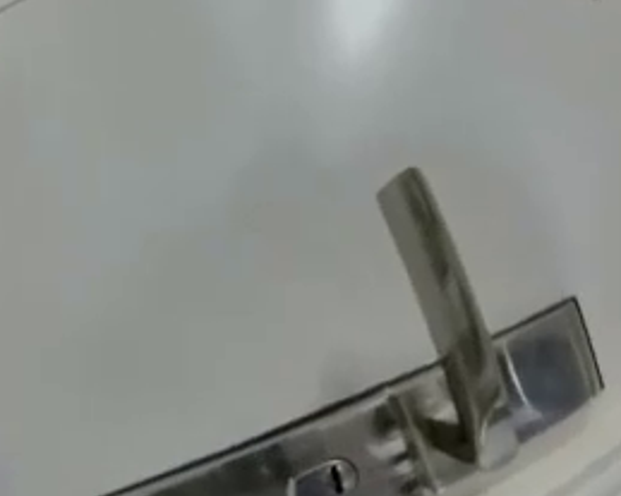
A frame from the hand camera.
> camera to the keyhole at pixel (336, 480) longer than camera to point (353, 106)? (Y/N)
N
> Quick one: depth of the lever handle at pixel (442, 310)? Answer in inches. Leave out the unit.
5.5
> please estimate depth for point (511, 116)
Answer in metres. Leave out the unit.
0.267
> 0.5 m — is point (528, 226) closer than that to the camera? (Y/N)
Y
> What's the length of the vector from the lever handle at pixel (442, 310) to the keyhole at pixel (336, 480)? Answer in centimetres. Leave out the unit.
10.3
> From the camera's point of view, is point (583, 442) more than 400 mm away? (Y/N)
N
